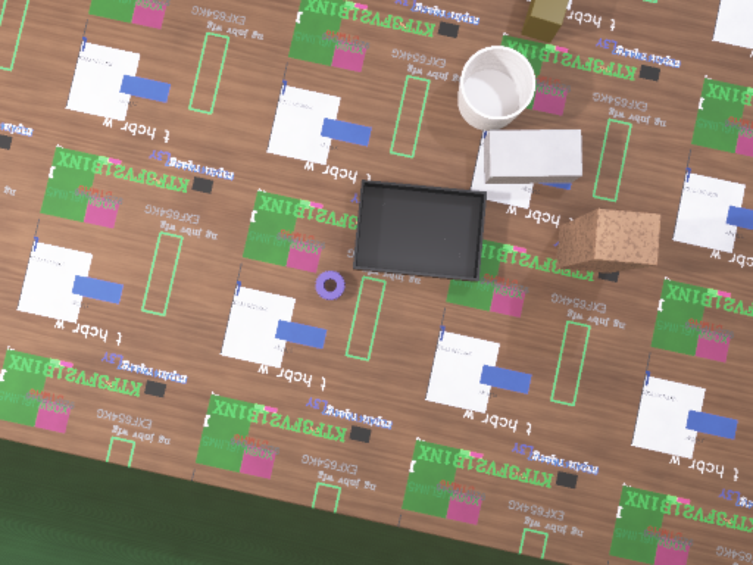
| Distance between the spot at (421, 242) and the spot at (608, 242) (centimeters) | 23.0 |
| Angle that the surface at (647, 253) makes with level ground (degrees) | 0 |
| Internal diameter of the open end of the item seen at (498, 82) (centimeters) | 8.1 |
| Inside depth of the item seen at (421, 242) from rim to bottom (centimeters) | 2.4 |
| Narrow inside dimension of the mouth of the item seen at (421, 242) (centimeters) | 10.2 |
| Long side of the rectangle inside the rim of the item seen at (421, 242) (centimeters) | 14.6 |
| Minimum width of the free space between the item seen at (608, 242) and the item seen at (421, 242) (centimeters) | 9.7 |
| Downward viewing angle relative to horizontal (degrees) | 88 |
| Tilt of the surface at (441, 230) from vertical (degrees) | 90 |
